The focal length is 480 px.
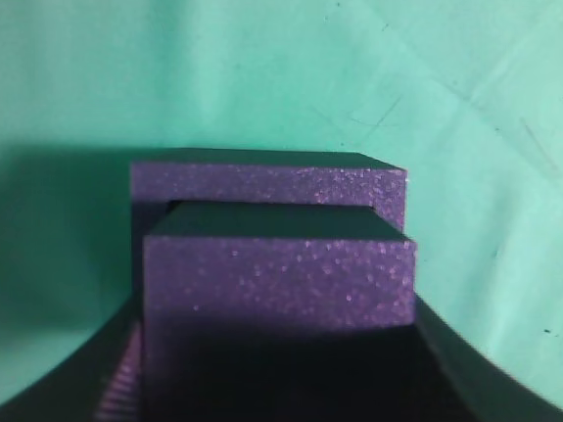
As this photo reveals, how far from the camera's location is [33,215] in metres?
0.228

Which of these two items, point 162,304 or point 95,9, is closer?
point 162,304

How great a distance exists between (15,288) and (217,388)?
0.181 meters

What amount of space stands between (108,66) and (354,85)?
11.4 cm

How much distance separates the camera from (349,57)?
8.59 inches

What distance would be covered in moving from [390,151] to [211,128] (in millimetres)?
85

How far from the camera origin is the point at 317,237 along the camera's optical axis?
0.309ft

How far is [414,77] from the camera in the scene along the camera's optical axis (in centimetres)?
22.2

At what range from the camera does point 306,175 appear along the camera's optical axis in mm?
129

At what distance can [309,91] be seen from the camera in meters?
0.220

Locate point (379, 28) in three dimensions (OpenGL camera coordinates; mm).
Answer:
(45, 83, -217)

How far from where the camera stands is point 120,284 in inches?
9.19

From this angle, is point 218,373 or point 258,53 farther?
point 258,53

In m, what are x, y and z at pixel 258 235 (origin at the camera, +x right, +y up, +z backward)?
(-0.005, -0.005, -0.094)

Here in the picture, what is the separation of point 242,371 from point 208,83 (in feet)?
0.505

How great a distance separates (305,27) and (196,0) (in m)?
0.050

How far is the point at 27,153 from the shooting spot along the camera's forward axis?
0.224 metres

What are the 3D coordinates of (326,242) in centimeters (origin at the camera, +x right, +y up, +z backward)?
(0.9, -0.6, -9.3)

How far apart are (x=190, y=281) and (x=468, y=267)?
0.181m

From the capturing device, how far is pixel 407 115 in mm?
224

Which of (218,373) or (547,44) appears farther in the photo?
(547,44)
